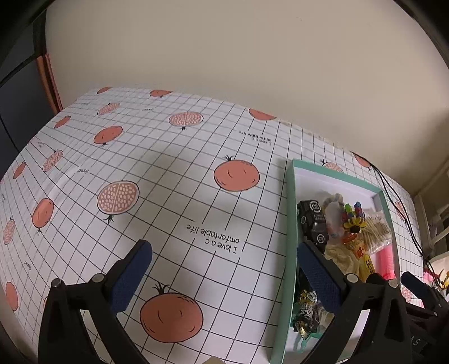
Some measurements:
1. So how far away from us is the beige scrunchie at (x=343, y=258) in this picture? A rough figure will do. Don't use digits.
sixteen centimetres
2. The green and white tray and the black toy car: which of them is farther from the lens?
the green and white tray
